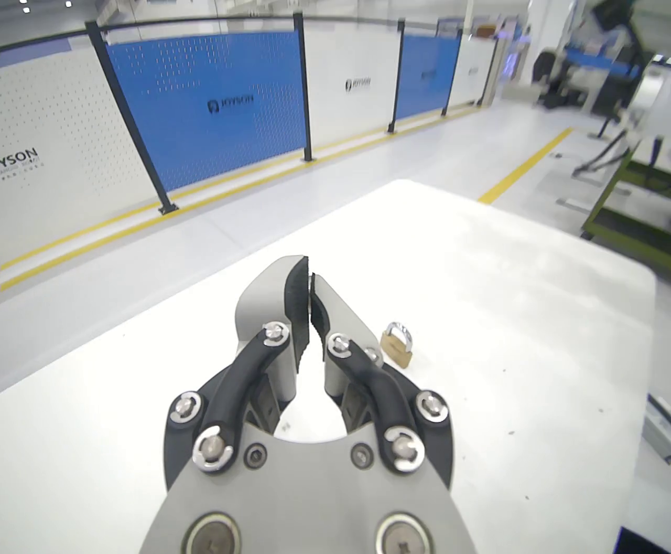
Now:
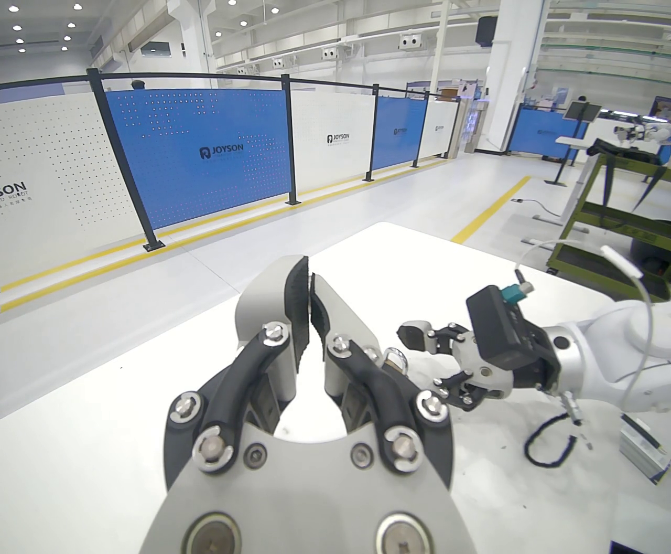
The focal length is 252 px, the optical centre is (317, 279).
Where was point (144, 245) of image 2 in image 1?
[159, 208]
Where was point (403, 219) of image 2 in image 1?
[427, 176]
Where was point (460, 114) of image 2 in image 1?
[497, 55]
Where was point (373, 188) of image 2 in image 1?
[396, 141]
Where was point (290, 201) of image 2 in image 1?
[306, 158]
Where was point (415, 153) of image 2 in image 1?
[445, 100]
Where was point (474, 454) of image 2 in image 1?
[477, 436]
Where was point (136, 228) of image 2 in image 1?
[149, 191]
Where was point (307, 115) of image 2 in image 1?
[324, 59]
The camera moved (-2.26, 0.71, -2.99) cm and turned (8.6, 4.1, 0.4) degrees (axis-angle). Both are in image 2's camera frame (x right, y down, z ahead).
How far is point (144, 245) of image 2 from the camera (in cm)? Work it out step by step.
Match in image 1: (159, 208)
Lens distortion: small
Without the rotation = (159, 208) rotated by (-8.6, -4.1, -0.4) degrees = (138, 246)
Disparity in x = 138 - 144 = -6 px, too small to triangulate
Depth ≈ 189.5 cm
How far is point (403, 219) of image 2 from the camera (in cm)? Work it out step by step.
Match in image 1: (427, 176)
Lens distortion: small
Without the rotation = (427, 176) rotated by (-8.6, -4.1, -0.4) degrees = (401, 219)
Disparity in x = 401 - 403 = -2 px, too small to triangulate
Depth ≈ 247.5 cm
